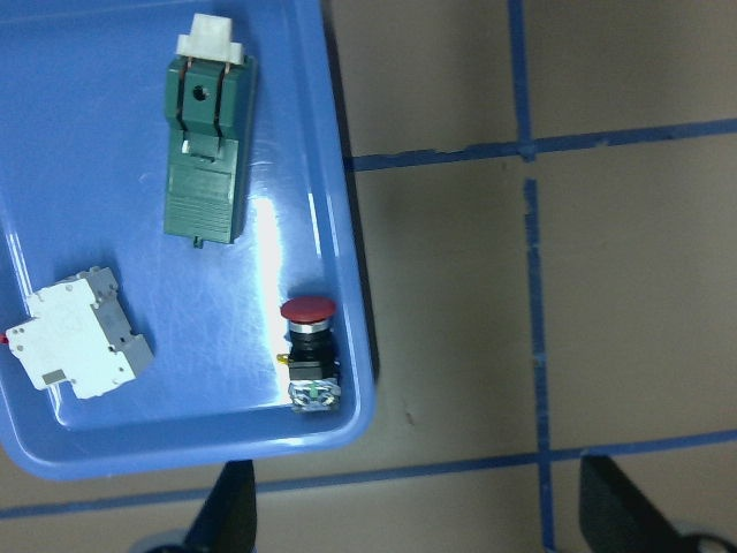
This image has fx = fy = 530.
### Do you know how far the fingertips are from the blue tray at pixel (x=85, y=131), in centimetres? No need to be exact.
32cm

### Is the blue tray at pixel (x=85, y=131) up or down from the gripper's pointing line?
up

